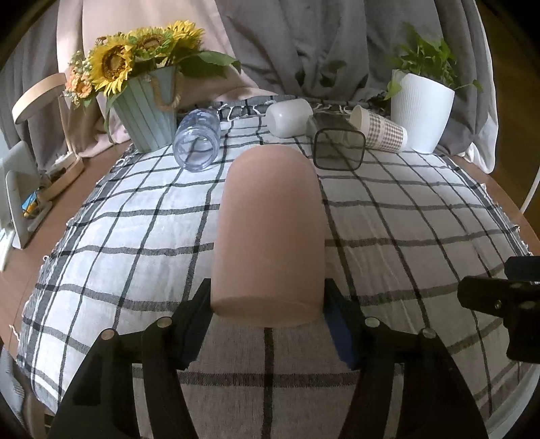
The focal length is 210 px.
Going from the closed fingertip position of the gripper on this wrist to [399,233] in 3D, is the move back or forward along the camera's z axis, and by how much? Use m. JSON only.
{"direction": "forward", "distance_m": 0.039}

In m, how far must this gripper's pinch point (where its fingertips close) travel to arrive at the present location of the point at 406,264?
0.12

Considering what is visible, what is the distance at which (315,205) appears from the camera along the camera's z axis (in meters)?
0.12

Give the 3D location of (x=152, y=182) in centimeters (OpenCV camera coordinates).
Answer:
(-16.3, -6.7, 25.8)

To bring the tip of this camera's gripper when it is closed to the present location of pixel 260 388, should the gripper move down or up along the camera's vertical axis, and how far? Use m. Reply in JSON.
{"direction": "down", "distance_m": 0.057}

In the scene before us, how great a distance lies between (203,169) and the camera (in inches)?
10.63

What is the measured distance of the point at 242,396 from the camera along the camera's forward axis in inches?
3.57

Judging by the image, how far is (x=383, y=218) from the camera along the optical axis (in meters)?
0.18

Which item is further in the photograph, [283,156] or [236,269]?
[283,156]

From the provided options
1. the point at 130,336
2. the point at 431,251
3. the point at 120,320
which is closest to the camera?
the point at 130,336

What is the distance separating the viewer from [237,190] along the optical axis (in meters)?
0.12

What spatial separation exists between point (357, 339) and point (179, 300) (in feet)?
0.40

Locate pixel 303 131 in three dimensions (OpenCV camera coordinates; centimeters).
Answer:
(6.2, -16.5, 32.1)

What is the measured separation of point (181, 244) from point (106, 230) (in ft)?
0.39

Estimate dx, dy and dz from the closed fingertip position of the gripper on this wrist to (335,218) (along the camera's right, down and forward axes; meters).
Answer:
(0.064, -0.045, 0.057)

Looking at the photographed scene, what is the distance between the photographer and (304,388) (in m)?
0.09

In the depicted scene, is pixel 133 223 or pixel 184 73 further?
pixel 184 73

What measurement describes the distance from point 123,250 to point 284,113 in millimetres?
294

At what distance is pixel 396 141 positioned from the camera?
0.27 metres

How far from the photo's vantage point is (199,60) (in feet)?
1.05

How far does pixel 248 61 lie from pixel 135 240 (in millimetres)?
509

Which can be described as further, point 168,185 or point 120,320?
point 168,185

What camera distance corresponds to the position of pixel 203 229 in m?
0.19

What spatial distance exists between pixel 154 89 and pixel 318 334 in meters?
0.41

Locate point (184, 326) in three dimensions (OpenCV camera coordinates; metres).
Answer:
(-0.033, 0.039, 0.073)

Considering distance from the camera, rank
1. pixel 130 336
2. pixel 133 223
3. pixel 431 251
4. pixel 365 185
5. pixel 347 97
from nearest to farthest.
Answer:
1. pixel 130 336
2. pixel 431 251
3. pixel 133 223
4. pixel 365 185
5. pixel 347 97

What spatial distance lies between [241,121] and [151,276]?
1.250 ft
